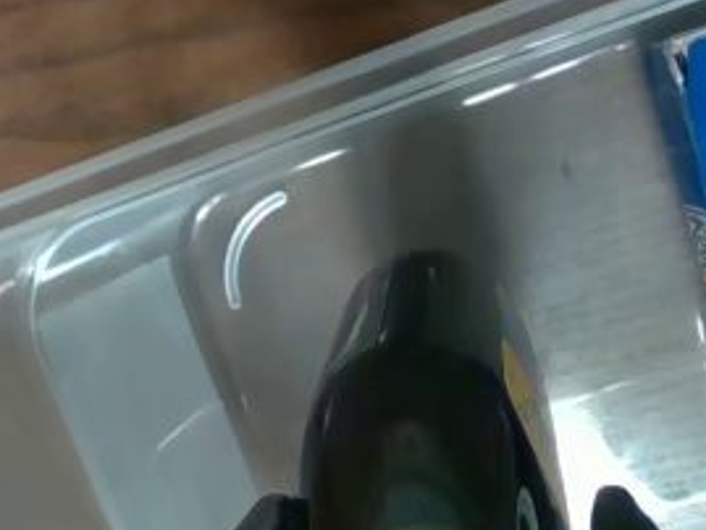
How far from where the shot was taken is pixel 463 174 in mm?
199

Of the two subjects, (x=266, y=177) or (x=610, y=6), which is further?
(x=266, y=177)

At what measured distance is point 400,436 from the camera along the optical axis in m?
0.100

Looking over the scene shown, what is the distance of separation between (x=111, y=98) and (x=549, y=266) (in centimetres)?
11.2

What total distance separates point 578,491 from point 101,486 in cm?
12.4

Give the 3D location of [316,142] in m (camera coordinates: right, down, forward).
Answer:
(-0.008, -0.029, 0.202)

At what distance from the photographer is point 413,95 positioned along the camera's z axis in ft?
0.645

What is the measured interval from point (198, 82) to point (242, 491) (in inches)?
4.11

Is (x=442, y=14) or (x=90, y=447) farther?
(x=90, y=447)

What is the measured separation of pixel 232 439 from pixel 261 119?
0.082 m

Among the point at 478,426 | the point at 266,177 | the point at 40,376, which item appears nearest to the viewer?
the point at 478,426

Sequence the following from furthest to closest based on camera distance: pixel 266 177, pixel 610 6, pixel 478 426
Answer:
1. pixel 266 177
2. pixel 610 6
3. pixel 478 426

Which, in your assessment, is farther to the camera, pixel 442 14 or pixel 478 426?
pixel 442 14

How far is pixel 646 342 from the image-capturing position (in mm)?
201

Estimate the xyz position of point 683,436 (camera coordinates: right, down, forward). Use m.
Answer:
(0.081, 0.042, 0.204)

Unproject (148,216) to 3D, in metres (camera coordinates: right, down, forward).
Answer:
(-0.050, -0.012, 0.213)

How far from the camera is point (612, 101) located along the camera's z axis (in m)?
0.190

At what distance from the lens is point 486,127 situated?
0.196m

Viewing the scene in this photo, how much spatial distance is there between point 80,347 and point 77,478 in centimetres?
3.6

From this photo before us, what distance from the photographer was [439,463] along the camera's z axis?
0.313ft

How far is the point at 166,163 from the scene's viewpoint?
209 mm

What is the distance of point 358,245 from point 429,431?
4.30 inches

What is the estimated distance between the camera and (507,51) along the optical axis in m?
0.191
